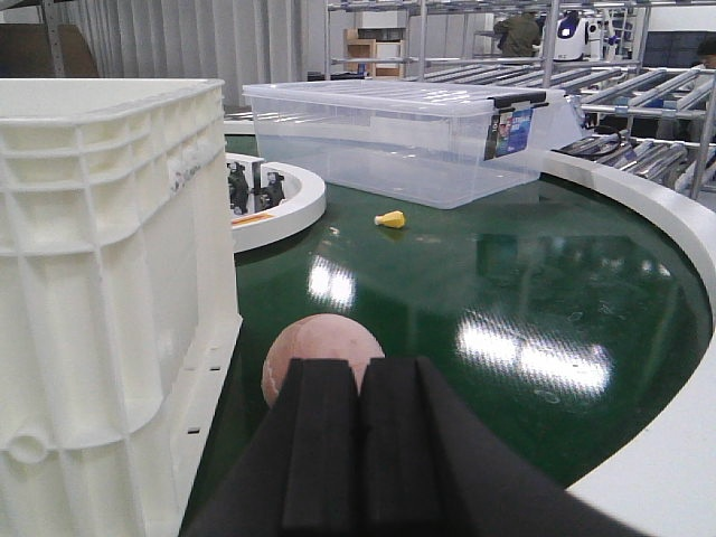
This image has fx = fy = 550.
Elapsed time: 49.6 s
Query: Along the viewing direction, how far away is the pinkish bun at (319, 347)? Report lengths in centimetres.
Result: 34.9 cm
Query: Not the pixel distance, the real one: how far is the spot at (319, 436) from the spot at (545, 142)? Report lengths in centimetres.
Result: 109.9 cm
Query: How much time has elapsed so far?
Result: The elapsed time is 49.6 seconds.
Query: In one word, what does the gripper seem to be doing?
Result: Grasping
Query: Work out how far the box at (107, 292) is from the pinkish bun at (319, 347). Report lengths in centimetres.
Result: 15.2 cm
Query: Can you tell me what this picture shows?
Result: A dark gripper reaches toward a round pinkish object on a glossy green surface, with a white ribbed container on the left and a clear plastic box further back.
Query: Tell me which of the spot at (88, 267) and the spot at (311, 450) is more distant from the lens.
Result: The spot at (88, 267)
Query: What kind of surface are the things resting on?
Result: They are on a shiny dark green surface with a curved white edge.
